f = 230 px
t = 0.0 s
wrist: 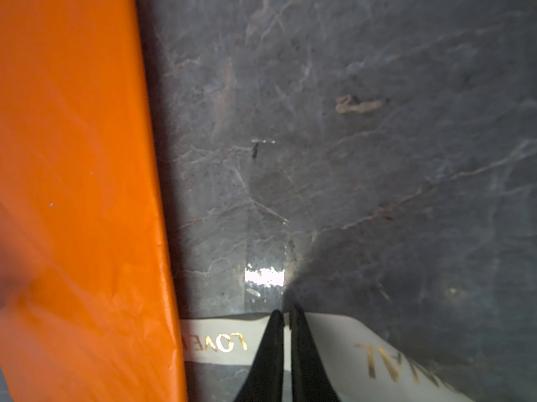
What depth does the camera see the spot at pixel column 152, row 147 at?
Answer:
That's 0.101 m.
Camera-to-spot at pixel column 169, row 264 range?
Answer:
0.115 m, roughly.
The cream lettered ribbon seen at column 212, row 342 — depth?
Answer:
Estimated at 0.122 m.
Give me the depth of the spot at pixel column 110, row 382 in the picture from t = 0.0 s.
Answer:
The depth is 0.168 m.
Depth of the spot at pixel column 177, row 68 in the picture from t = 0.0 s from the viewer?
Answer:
Maybe 0.089 m.
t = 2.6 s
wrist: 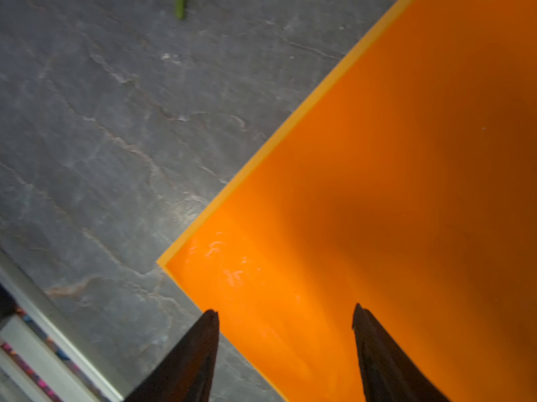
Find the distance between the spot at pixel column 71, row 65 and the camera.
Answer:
The spot at pixel column 71, row 65 sits about 0.180 m away.
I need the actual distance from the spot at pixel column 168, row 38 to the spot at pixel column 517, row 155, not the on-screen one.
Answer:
It's about 0.261 m.
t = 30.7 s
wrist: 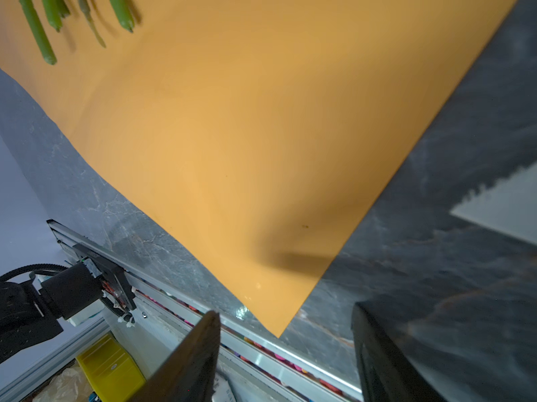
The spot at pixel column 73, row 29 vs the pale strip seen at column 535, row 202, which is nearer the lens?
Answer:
The pale strip seen at column 535, row 202 is closer to the camera.
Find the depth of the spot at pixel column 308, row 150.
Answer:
I'd estimate 0.076 m.
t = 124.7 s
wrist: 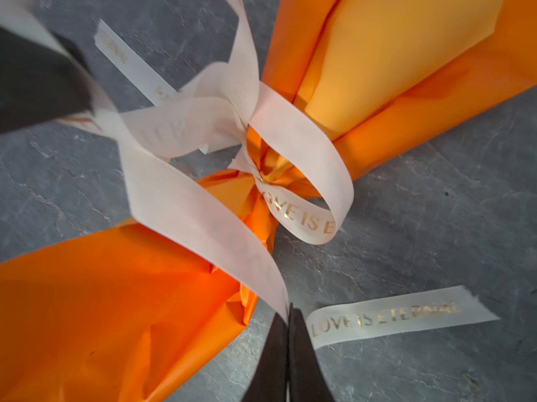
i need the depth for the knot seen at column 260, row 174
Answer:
About 0.155 m.
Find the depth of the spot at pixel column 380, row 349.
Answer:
I'd estimate 0.170 m.
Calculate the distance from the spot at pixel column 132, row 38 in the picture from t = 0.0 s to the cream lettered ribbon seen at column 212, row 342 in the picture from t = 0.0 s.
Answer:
Estimated: 0.134 m.
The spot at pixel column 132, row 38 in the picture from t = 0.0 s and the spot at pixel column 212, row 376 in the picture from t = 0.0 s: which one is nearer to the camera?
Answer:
I'd say the spot at pixel column 132, row 38 in the picture from t = 0.0 s.
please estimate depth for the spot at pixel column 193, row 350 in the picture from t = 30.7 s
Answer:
Close to 0.073 m.
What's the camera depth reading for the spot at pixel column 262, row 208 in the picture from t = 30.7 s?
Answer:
0.102 m or so.
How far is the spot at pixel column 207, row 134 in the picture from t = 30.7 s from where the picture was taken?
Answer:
Depth: 0.102 m.
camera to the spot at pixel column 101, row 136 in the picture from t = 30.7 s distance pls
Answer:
Roughly 0.176 m from the viewpoint.
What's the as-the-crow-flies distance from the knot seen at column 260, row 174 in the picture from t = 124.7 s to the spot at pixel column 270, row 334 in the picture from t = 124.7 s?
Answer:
About 0.097 m.
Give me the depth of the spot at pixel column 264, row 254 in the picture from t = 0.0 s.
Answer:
The camera is 0.095 m from the spot at pixel column 264, row 254 in the picture from t = 0.0 s.
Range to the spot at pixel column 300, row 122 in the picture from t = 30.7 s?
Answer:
Approximately 0.073 m.
